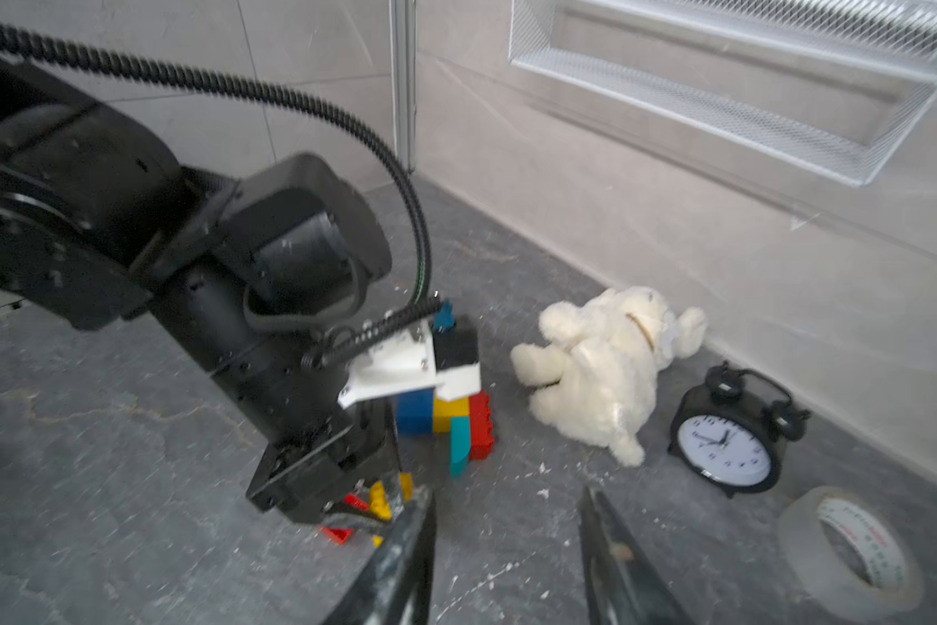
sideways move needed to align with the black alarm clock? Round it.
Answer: right by 21 centimetres
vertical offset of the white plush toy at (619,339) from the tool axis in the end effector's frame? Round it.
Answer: down by 14 centimetres
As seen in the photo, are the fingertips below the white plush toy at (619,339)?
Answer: yes
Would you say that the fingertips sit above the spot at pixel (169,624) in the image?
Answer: yes
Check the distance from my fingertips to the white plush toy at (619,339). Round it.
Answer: 34 centimetres
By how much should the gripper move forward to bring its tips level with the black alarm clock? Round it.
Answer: 21 centimetres
